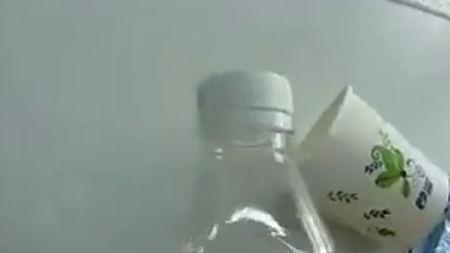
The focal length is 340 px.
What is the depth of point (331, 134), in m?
0.15
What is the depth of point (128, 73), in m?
0.23
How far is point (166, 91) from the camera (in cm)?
22.6
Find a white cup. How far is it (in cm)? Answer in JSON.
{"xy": [373, 184], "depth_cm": 15.7}
